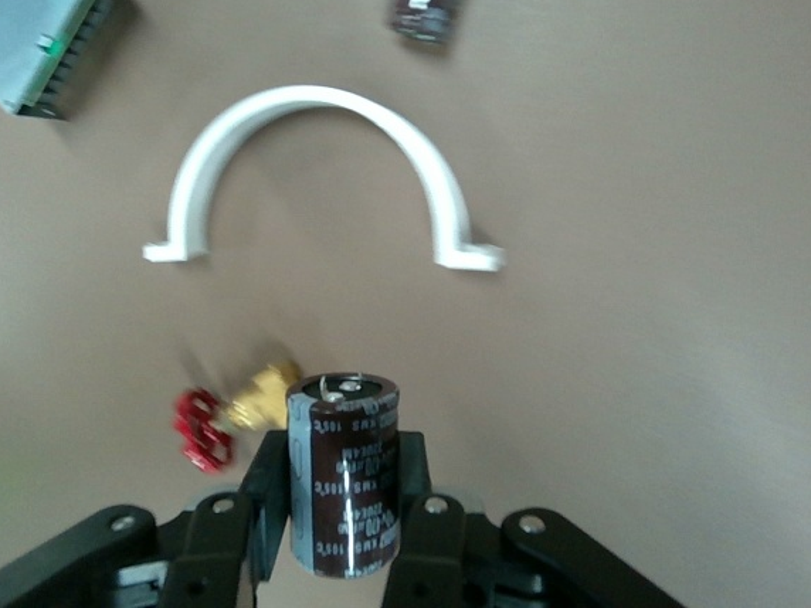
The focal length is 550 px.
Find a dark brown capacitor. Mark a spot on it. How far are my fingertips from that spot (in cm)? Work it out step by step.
Where the fingertips would meet: pixel (342, 481), depth ≈ 16.4 cm
Dark brown capacitor: pixel (345, 508), depth ≈ 13.6 cm
Ahead = object depth - fingertip depth = 13.6 - 16.4 = -2.8 cm
Right of the fingertips ≈ 0.2 cm
Down from the fingertips ≈ -0.4 cm
Straight-line distance = sqrt(ahead^2 + right^2 + down^2) = sqrt((-2.8)^2 + 0.2^2 + (-0.4)^2) = 2.8 cm
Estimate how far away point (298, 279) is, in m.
0.321
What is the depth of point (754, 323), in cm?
26.2
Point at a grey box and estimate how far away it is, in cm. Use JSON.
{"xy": [19, 13], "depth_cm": 29.4}
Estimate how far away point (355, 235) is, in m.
0.307
